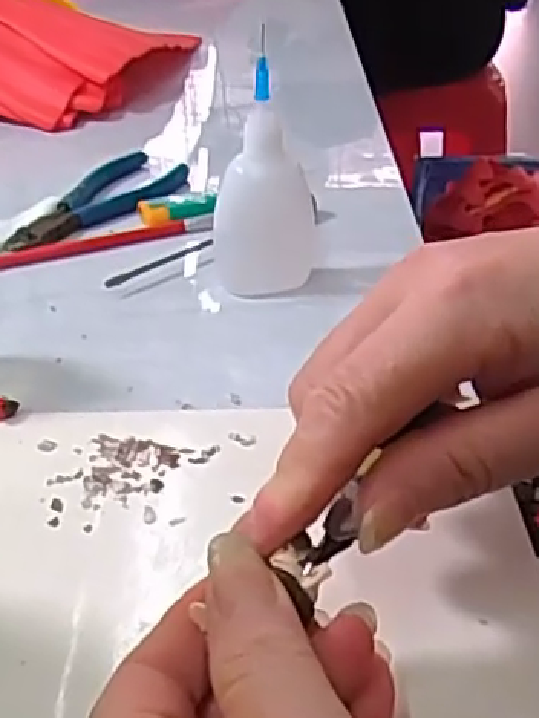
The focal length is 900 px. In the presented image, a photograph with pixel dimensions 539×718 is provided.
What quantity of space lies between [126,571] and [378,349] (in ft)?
0.365

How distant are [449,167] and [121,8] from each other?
684 mm

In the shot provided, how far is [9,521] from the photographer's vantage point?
294mm

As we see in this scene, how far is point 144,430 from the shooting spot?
1.084 ft

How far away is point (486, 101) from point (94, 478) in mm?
1420

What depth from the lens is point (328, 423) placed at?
0.217 meters

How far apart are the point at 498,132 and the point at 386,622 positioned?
4.903 ft

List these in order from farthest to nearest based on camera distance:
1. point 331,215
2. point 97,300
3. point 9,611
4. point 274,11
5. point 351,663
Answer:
point 274,11 → point 331,215 → point 97,300 → point 9,611 → point 351,663

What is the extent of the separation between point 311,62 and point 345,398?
87.5 centimetres

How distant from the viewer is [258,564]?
0.201m

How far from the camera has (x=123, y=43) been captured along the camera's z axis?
0.623 meters

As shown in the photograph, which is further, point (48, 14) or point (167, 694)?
point (48, 14)

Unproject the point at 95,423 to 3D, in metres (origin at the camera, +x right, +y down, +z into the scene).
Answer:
(-0.065, 0.024, 0.334)

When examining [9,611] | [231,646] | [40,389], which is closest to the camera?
[231,646]

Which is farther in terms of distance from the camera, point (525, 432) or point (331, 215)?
point (331, 215)

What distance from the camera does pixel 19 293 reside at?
0.418 metres

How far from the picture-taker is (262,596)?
7.69 inches

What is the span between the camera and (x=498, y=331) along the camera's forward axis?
0.216 meters

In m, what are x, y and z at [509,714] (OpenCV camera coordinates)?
(0.060, 0.089, 0.236)

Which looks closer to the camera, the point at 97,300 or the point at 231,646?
the point at 231,646

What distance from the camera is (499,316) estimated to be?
0.216m

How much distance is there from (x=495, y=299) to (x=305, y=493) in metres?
0.065

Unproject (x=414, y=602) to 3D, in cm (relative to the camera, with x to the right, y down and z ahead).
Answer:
(4.1, 6.9, 26.5)
